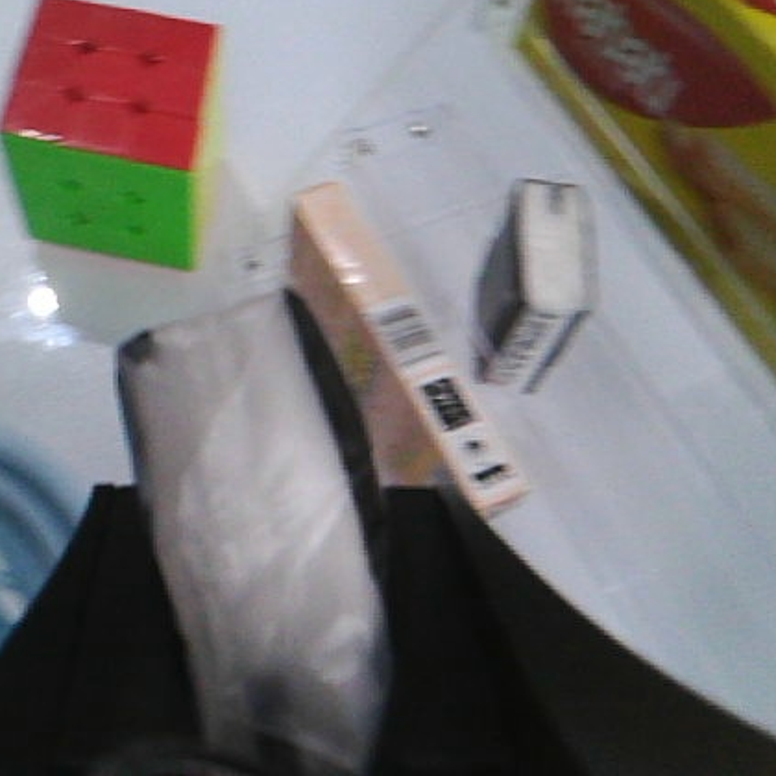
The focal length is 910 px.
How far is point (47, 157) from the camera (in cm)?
40.8
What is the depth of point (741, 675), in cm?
41.0
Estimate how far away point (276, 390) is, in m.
0.100
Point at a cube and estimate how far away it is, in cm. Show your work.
Position in the image: (109, 109)
Endpoints: (88, 248), (135, 9)
Size in pixels = sqrt((135 - 88)^2 + (248 - 9)^2) = 244 px
True size ≈ 12.0 cm
Distance from the camera = focal length * true size / size in pixels = 910 * 12.0 / 244 = 44.8 cm
